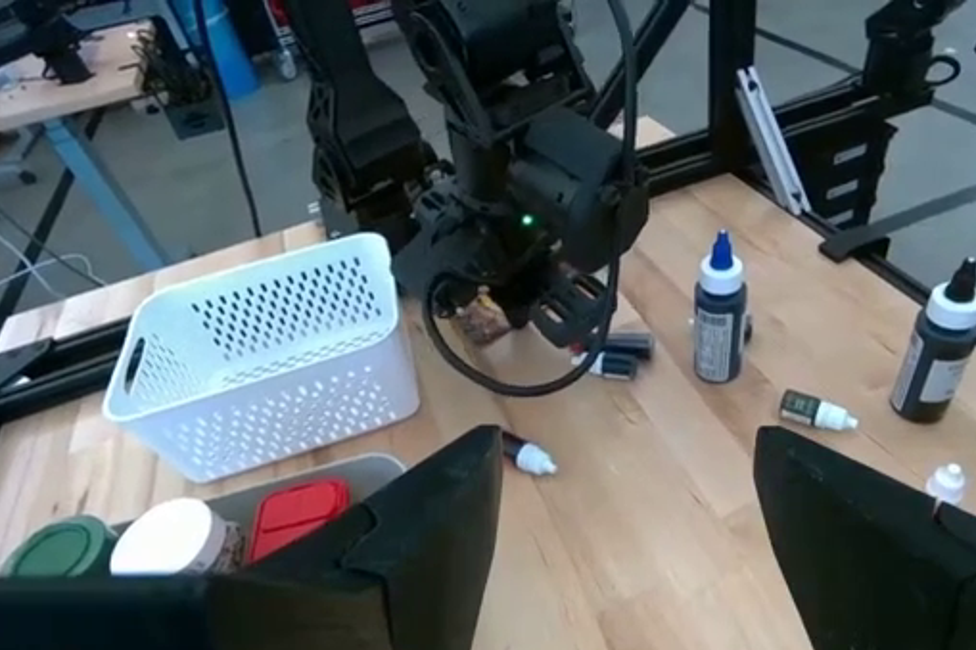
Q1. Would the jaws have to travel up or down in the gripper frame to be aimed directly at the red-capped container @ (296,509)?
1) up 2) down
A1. 2) down

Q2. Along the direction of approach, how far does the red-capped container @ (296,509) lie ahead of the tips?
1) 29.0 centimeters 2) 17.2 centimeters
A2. 2) 17.2 centimeters

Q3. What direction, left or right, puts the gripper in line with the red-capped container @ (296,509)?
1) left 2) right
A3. 1) left

